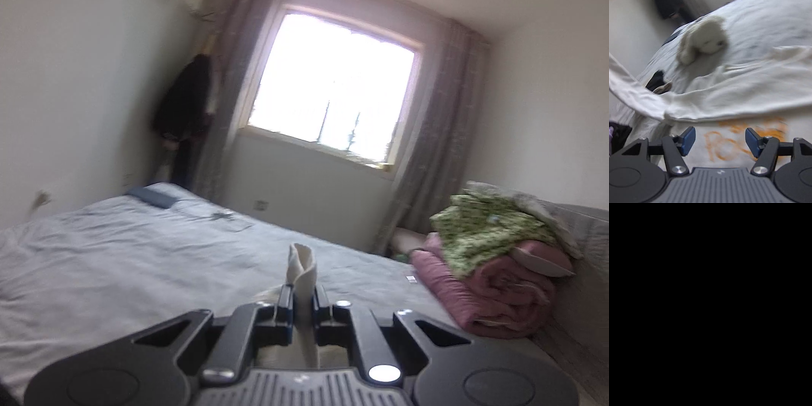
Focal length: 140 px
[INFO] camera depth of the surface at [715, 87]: 30 centimeters.
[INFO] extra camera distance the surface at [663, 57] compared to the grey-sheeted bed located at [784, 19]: 63 centimeters.
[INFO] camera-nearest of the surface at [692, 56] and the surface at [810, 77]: The surface at [810, 77].
